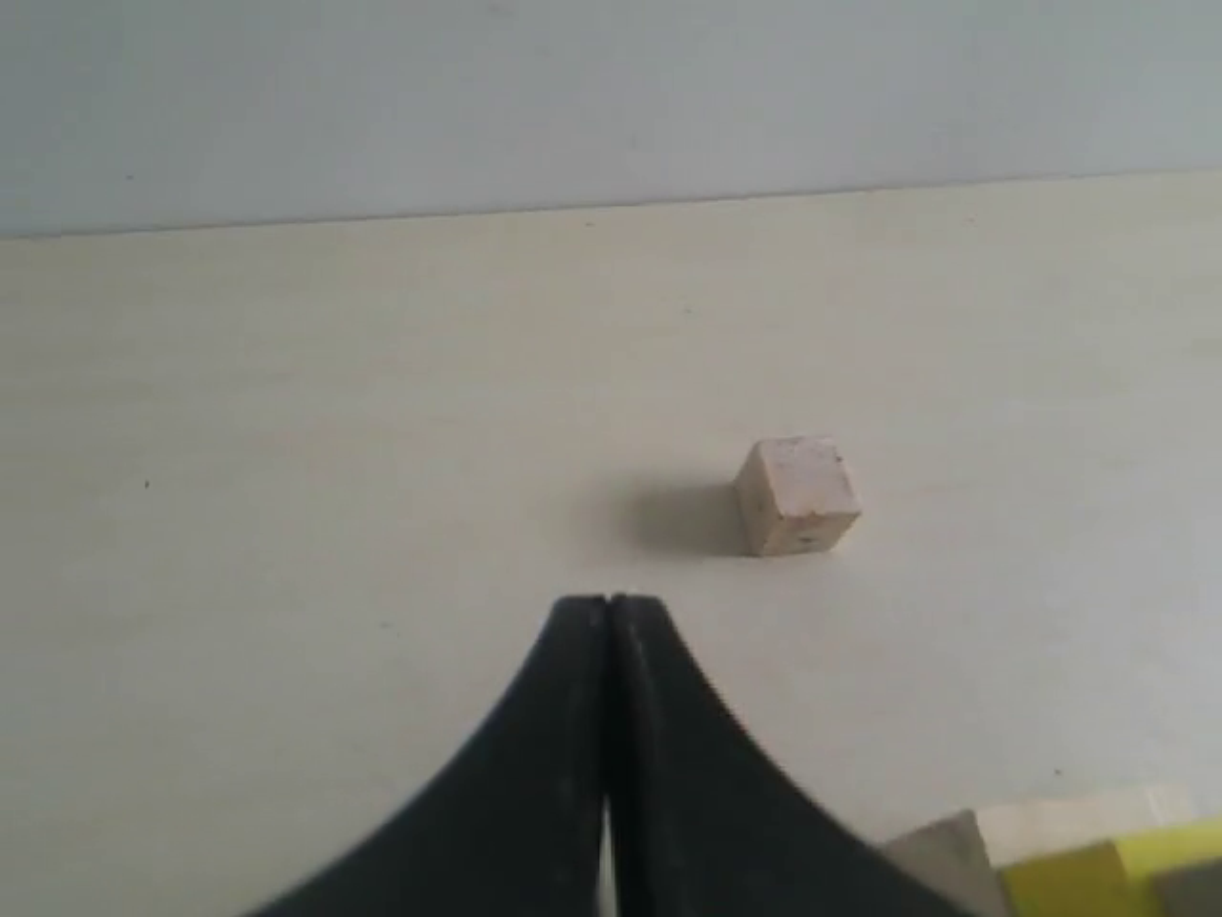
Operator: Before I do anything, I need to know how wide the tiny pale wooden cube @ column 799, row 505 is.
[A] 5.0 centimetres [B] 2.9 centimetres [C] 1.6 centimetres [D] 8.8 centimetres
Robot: A
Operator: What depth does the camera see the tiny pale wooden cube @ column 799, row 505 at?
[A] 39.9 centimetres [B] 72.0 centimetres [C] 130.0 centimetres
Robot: A
